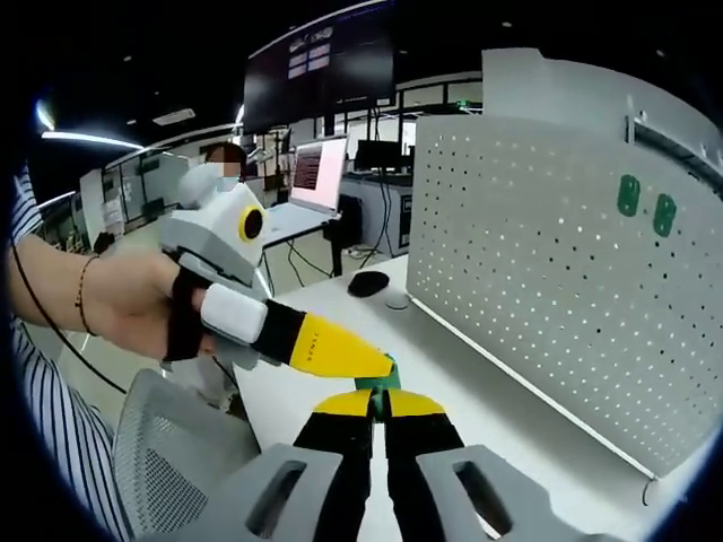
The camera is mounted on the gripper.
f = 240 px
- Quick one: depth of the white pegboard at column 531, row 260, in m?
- approx. 0.265 meters
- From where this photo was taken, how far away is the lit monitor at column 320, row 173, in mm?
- approx. 695 millimeters
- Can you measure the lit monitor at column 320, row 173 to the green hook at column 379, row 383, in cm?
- approx. 71.7 centimeters
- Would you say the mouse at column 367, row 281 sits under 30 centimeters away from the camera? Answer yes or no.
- no
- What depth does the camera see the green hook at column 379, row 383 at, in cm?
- approx. 11.8 centimeters
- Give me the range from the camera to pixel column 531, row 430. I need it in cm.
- approx. 23.4 centimeters
